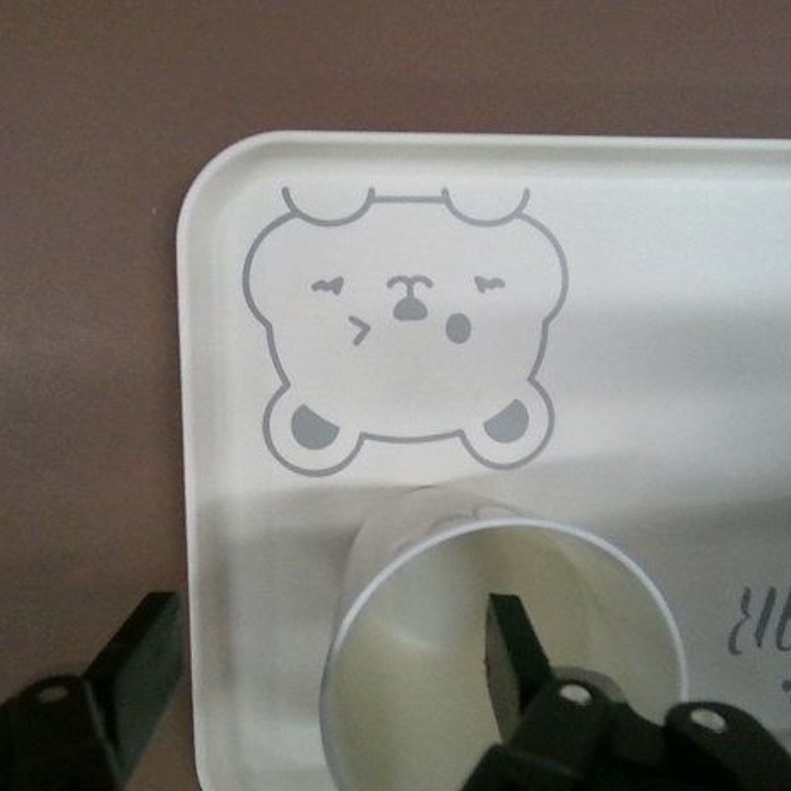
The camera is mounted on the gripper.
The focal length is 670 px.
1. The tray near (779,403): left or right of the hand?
Right.
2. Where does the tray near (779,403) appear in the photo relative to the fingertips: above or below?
Above.
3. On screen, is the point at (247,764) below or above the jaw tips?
Below.
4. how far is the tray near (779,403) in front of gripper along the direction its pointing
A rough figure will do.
7 cm.
